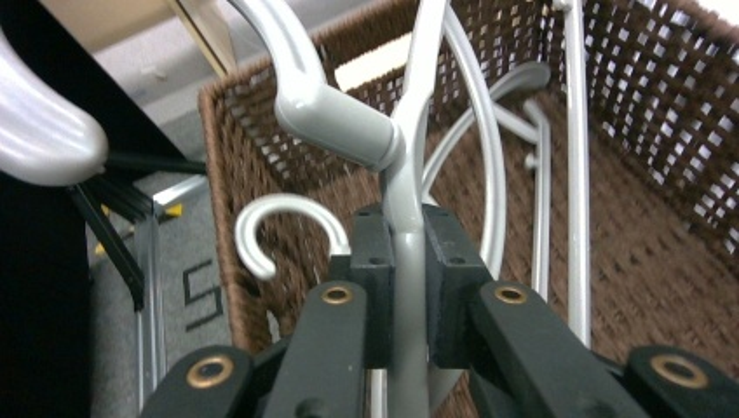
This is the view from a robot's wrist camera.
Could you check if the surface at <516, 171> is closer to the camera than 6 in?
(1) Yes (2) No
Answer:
2
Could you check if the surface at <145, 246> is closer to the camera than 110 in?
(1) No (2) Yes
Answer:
2
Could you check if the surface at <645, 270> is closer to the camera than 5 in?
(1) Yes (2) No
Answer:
2
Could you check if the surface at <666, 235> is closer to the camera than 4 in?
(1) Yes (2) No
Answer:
2
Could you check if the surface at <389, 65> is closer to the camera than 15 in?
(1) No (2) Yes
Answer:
2
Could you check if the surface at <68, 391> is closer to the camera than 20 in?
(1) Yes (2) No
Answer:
2
